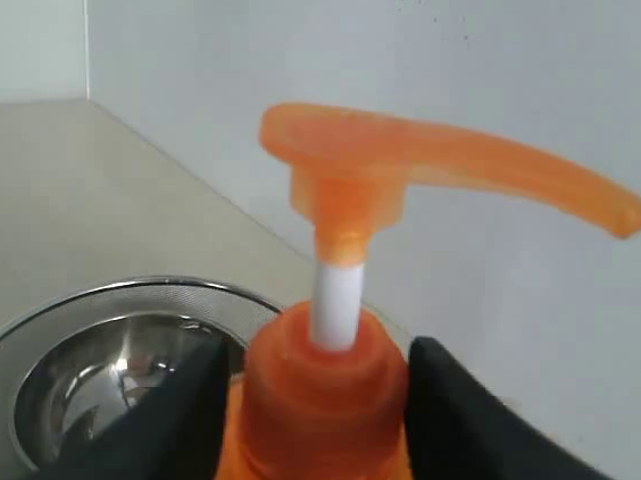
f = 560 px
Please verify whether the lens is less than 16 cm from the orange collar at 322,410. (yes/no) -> Yes
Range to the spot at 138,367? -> 37.0 cm
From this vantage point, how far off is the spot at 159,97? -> 73.8 cm
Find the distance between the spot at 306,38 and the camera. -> 52.3 cm
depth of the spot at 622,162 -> 35.6 cm
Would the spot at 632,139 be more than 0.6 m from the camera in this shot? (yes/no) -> No
